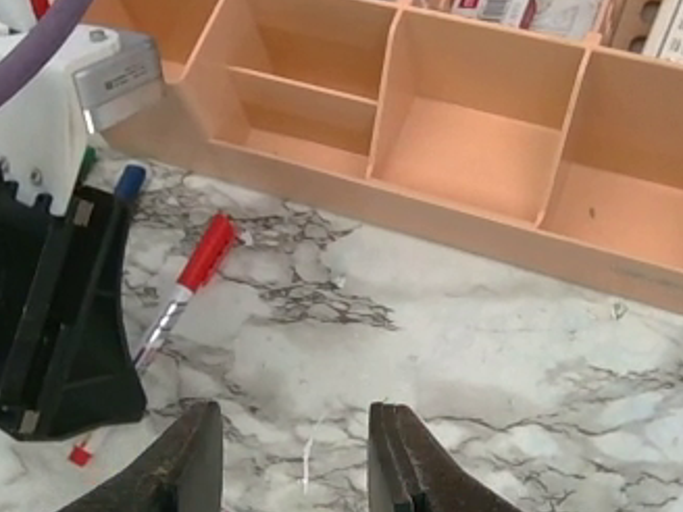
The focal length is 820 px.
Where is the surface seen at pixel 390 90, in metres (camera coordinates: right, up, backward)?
(0.021, 0.072, -0.367)

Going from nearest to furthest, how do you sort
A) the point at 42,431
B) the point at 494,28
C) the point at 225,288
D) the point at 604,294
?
the point at 42,431, the point at 494,28, the point at 604,294, the point at 225,288

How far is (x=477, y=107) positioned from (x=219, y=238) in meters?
0.141

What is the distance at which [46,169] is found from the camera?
29.3 centimetres

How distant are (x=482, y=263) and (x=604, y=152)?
0.076 metres

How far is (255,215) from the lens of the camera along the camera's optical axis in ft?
1.400

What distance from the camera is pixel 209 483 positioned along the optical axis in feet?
0.403

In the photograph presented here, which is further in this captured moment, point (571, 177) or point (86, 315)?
point (571, 177)

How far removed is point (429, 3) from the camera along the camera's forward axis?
1.285 feet

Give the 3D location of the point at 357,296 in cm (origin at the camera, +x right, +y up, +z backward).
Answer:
(0.7, -2.0, -39.9)

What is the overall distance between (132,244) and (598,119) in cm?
23.9

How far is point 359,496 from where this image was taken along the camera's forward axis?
0.360 metres

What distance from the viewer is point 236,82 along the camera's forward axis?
15.66 inches

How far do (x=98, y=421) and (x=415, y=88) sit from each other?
213mm

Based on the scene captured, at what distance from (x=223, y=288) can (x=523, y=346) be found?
150mm

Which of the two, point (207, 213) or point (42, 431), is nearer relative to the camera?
point (42, 431)

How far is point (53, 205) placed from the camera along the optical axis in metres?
0.295

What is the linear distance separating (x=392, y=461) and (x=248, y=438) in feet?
0.912

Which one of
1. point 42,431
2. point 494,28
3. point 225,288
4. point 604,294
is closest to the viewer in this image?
point 42,431

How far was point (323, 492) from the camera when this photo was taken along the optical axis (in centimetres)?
36.3

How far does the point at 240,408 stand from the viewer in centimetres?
38.5

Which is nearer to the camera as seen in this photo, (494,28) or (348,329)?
(494,28)

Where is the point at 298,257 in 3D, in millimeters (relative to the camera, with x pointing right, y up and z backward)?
(-22, -1, -413)
